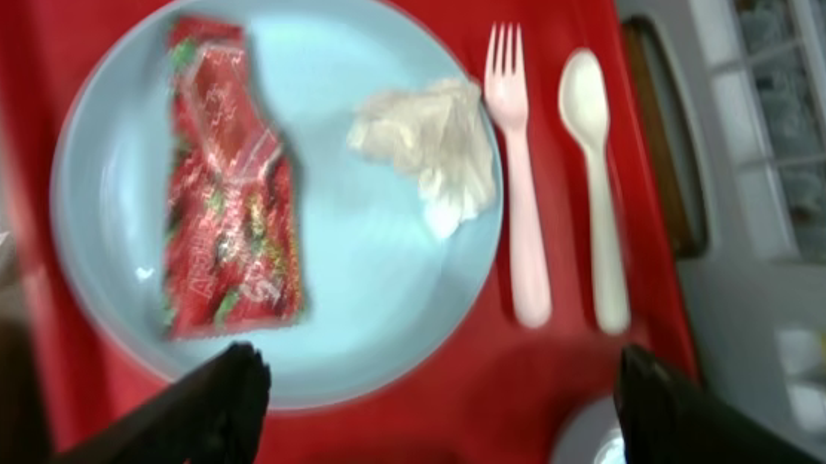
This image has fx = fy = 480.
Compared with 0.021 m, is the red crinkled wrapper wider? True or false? True.
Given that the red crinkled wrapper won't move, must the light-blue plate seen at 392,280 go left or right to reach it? left
